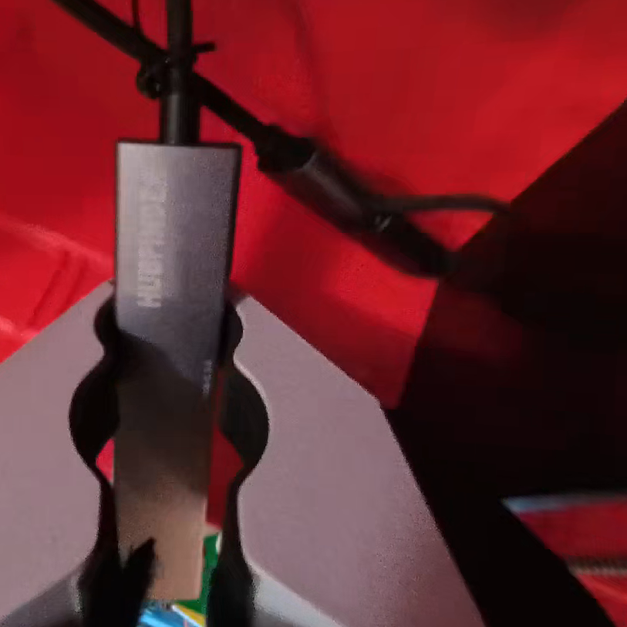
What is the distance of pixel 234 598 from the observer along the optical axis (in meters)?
0.075

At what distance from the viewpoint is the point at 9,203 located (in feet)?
0.505

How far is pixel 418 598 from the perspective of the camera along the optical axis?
0.071 m

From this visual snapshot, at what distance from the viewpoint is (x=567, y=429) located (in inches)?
3.77

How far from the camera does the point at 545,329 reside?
11.5 cm

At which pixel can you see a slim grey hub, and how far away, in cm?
(176, 250), 10.9 cm

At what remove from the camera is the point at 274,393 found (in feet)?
0.323

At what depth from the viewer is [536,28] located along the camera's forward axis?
0.128 m

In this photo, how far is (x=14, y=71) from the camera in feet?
0.507
